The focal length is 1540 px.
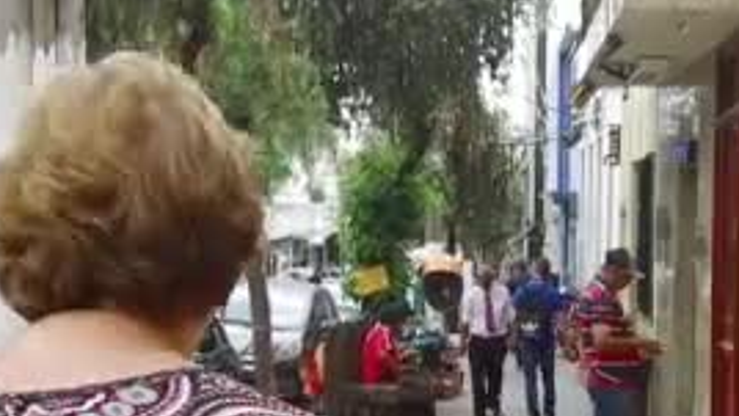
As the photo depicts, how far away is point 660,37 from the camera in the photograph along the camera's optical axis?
1045 cm

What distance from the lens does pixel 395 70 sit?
14038mm

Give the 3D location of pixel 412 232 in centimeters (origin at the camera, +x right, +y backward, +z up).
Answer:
(64, -2303, -37)

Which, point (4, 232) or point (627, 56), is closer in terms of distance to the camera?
point (4, 232)

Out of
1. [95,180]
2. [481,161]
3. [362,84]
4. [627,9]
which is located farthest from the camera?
[481,161]

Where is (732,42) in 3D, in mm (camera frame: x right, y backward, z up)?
(2510, -10731, 1144)

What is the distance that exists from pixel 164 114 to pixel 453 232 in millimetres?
18682

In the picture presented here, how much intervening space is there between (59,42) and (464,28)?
8981 millimetres

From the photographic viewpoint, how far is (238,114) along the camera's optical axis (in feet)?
51.7

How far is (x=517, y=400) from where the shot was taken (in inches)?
702

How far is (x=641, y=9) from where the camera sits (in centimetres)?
949

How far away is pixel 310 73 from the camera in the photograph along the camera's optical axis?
14.5 meters

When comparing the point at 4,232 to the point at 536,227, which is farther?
the point at 536,227

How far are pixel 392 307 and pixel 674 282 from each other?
2776 millimetres

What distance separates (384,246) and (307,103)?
6870 mm

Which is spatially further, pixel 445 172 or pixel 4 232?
pixel 445 172

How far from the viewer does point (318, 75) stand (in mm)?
14507

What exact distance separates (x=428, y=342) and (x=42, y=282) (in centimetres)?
1533

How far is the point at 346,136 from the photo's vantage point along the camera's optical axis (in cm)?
1720

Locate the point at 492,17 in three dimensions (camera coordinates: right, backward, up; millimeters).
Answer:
(1156, -14572, 1793)

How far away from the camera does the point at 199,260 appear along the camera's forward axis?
1.63m

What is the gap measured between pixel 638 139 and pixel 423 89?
11.8ft

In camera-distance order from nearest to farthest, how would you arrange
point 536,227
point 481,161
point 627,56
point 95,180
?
point 95,180 → point 627,56 → point 481,161 → point 536,227
